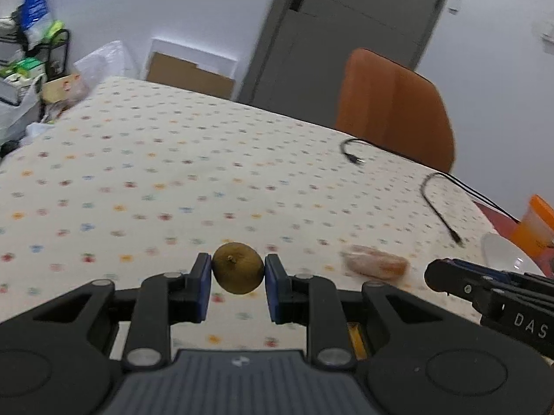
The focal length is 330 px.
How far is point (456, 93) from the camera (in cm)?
126.2
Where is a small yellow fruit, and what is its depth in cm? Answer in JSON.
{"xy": [237, 264], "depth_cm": 14.3}
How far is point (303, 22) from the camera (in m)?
1.504
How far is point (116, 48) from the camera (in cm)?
140.2
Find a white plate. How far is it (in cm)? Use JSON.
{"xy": [501, 255], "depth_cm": 35.6}
